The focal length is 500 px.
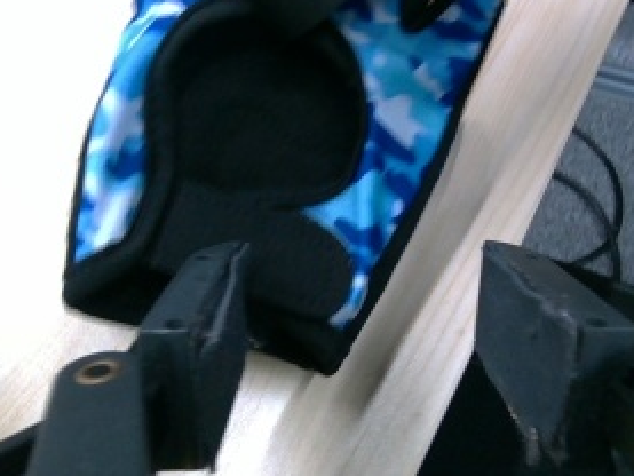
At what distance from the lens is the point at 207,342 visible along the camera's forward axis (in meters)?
0.071

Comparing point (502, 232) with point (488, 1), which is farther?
point (502, 232)

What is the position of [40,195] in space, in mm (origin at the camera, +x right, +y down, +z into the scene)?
(-98, -15, 175)

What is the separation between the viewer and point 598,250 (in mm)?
810

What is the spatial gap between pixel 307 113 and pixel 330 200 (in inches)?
0.91

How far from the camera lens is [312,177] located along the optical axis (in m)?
0.121

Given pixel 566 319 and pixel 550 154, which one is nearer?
pixel 566 319

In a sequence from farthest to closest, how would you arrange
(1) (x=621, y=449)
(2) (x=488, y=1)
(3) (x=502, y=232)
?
(3) (x=502, y=232), (2) (x=488, y=1), (1) (x=621, y=449)

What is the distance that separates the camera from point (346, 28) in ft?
0.385

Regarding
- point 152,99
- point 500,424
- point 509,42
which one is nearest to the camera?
point 152,99

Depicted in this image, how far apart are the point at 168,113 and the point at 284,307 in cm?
4.8

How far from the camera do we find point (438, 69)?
12.4 centimetres

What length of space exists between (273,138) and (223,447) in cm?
7.8

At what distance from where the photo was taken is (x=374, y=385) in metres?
0.128

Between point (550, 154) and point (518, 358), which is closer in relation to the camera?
point (518, 358)

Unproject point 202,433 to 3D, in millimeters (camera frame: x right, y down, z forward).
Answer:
(-16, 28, 70)

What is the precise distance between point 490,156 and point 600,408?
0.367 feet

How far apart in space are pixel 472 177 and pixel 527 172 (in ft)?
0.058

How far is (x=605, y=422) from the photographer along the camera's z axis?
67 mm

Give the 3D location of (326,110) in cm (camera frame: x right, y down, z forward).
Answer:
(0.2, -3.1, 12.2)

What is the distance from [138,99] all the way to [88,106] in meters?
0.113

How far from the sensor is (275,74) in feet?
0.392

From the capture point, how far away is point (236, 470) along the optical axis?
0.120m
